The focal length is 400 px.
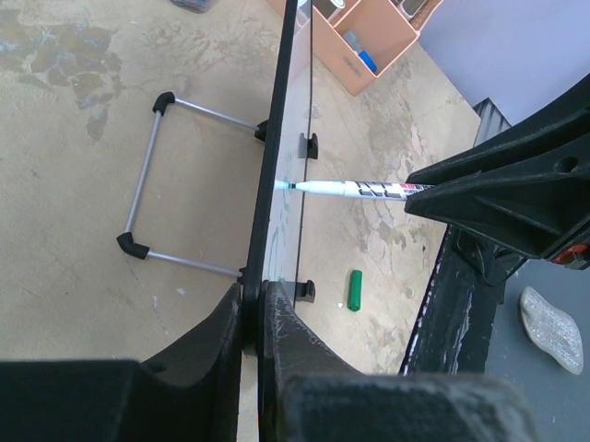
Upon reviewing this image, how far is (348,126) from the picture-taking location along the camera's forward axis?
0.506 meters

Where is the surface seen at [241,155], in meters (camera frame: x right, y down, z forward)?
(-0.053, -0.065, 0.390)

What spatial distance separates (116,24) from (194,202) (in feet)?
0.599

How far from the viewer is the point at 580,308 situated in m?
0.689

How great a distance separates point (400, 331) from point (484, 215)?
0.791 feet

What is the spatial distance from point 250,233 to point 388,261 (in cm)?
18.3

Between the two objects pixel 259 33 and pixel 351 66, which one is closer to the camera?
pixel 259 33

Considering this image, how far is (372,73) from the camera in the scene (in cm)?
50.1

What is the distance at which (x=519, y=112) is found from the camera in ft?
2.517

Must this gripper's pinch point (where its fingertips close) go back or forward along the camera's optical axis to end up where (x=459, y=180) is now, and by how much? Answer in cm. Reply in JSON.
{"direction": "forward", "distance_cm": 7.7}

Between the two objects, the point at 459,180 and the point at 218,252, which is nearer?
the point at 459,180

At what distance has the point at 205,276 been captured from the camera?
325 mm

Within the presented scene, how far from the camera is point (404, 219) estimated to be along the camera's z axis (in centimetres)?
50.7

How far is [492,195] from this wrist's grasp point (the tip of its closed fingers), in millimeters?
145

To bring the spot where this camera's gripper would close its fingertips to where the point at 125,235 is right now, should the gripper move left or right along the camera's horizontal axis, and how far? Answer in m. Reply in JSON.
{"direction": "left", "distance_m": 0.114}

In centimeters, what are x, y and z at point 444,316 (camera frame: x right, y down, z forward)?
(17.9, 11.4, 47.9)

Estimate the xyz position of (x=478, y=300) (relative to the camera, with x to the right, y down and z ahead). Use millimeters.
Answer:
(240, 104, 523)

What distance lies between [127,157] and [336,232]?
22.3 centimetres

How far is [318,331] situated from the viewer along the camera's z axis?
37.3 cm

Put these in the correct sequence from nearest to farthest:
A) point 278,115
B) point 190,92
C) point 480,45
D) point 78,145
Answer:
point 278,115, point 78,145, point 190,92, point 480,45

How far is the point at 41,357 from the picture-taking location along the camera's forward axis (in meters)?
0.243

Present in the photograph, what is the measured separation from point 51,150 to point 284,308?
10.21 inches

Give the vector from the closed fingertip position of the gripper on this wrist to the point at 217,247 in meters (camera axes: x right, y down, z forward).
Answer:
(-0.054, -0.004, 0.193)

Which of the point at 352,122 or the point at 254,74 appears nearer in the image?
the point at 254,74

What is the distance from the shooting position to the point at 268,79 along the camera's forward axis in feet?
1.479

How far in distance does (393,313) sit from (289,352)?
377 millimetres

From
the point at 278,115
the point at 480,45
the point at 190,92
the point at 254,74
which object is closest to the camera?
the point at 278,115
